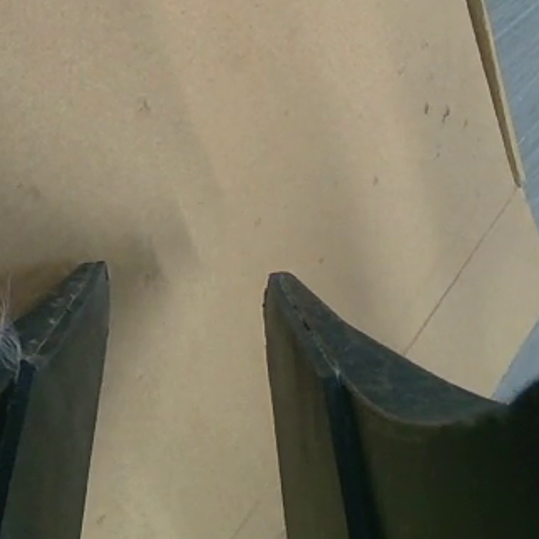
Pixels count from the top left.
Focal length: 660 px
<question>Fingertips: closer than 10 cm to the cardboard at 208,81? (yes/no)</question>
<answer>Yes.</answer>
